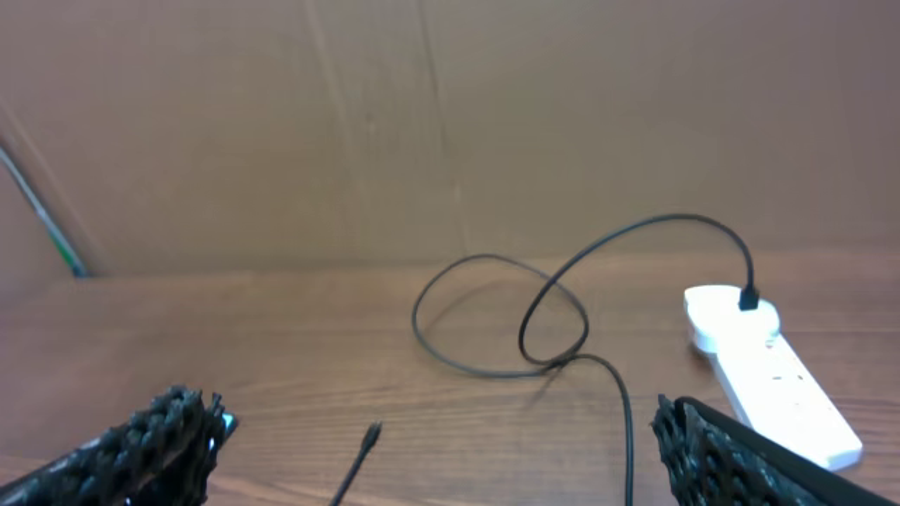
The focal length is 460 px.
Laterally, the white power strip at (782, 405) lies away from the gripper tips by 0.260 metres right.
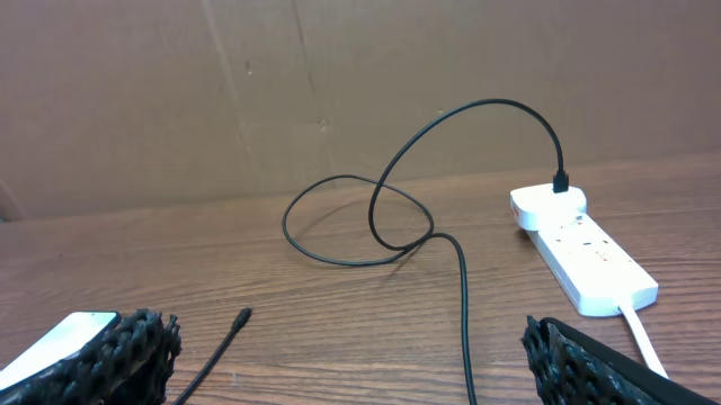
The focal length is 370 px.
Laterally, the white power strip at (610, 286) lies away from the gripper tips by 0.209 metres right.
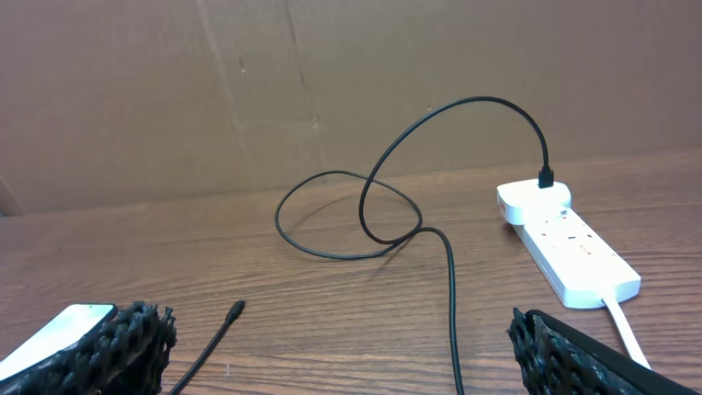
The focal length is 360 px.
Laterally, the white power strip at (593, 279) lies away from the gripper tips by 0.209 metres right.
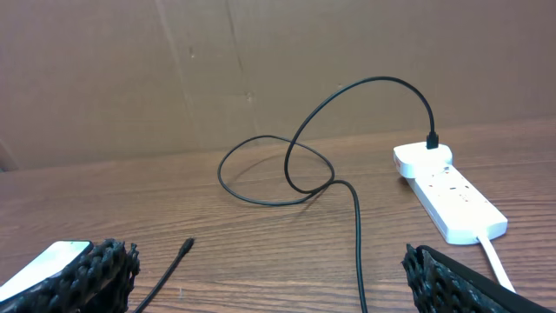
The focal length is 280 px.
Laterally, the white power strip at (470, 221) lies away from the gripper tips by 0.209 metres right.
